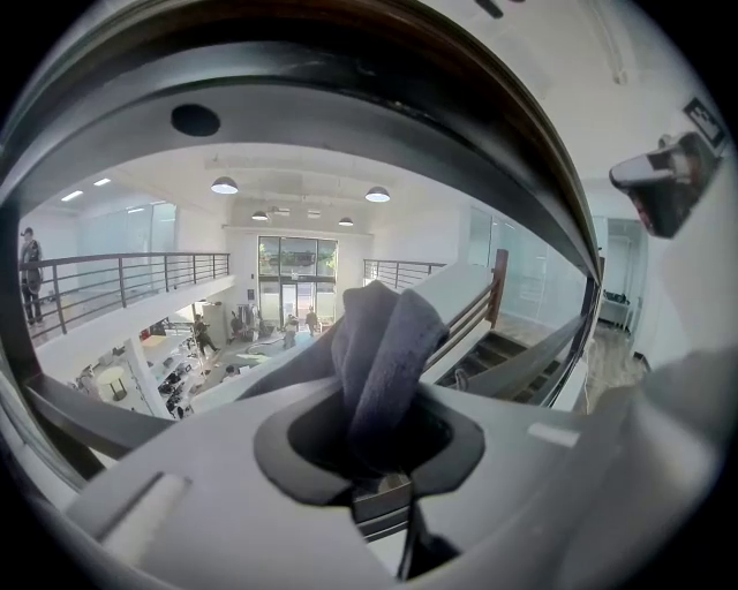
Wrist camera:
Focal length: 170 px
[request] How far apart are the point at (x=311, y=152) and the point at (x=359, y=189) in real space, point to point in meters? Just the number.
[reply] 1.96
[request] Does the point at (x=411, y=212) lie farther from the camera than the point at (x=311, y=152)?
[reply] Yes.
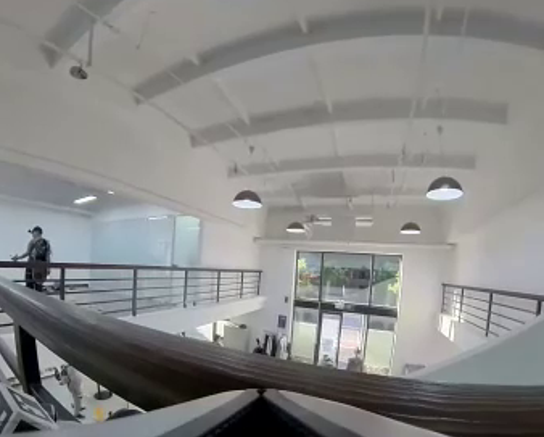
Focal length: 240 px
[request] How far apart are the point at (x=404, y=73) and the point at (x=250, y=131) in real space, point to point in meters? Just the number.
[reply] 2.31
[request] Does the point at (x=345, y=120) lie farther from the camera than the point at (x=430, y=318)?
[reply] No.
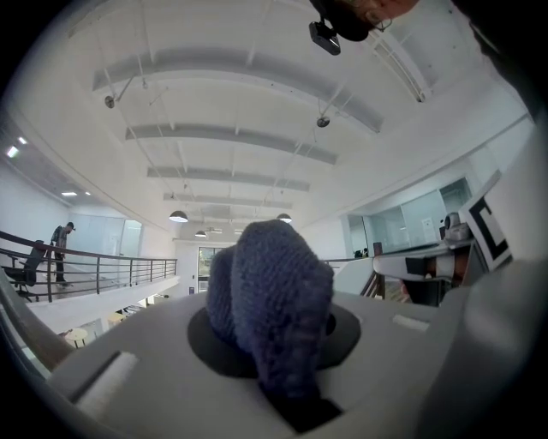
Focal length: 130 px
[request] How far apart are the point at (x=354, y=198) and the point at (x=287, y=127) in real space, point to point in meters? Just the number.
[reply] 2.00
[request] Does the point at (x=196, y=249) lie farther from the camera than the point at (x=203, y=152)?
[reply] Yes.
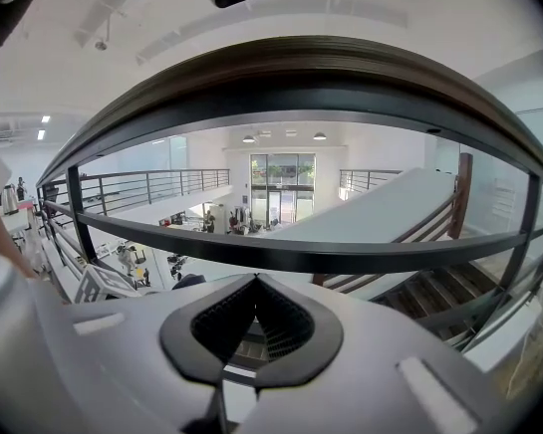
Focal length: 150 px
[request] How far apart are the point at (x=173, y=208) and the point at (x=322, y=219) in real space, point to point in meters? Just the number.
[reply] 3.67
[request] Does the point at (x=322, y=219) lie farther from the camera than the point at (x=129, y=166)?
[reply] No.
